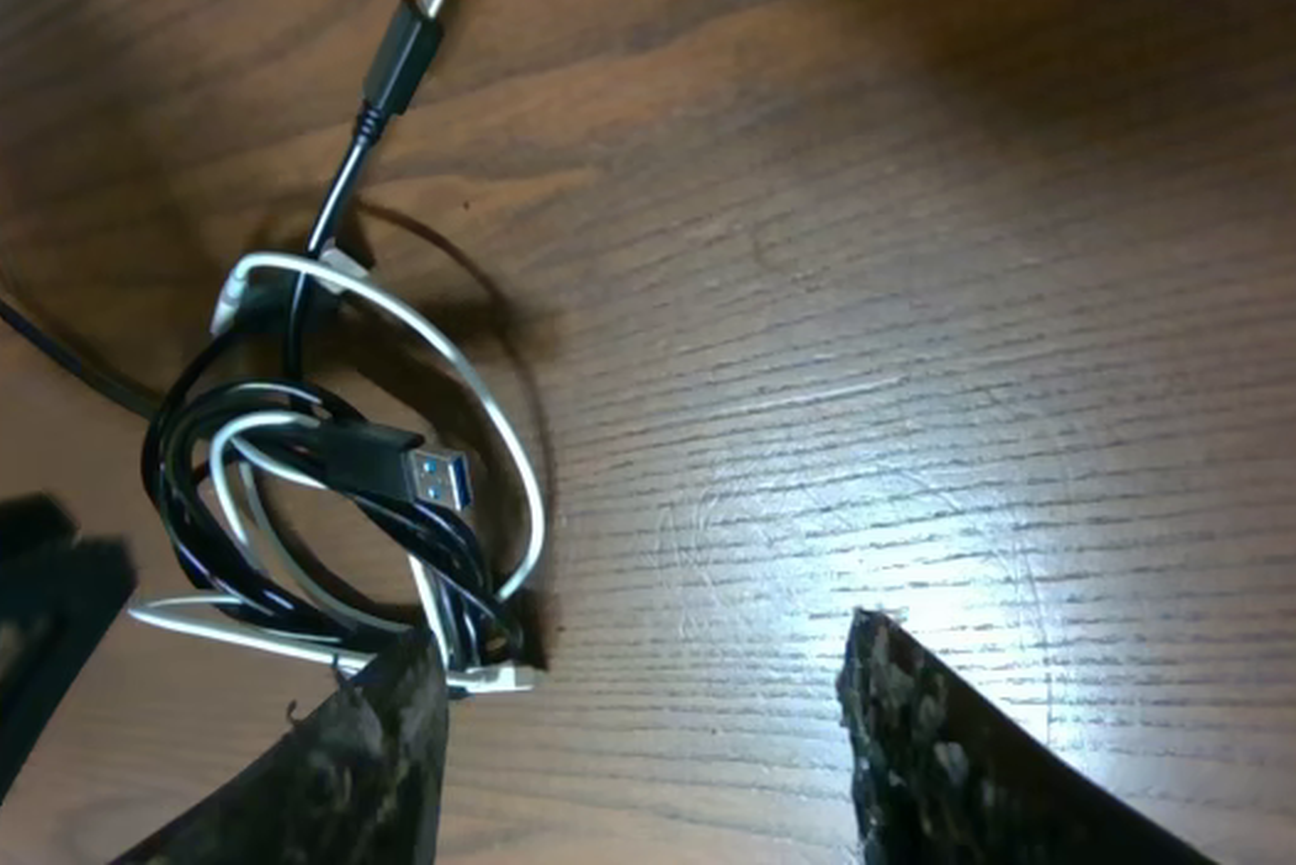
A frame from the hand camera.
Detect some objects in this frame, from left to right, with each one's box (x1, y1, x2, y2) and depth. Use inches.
white cable: [128, 594, 535, 692], 8.6 in
white cable: [214, 251, 545, 599], 8.3 in

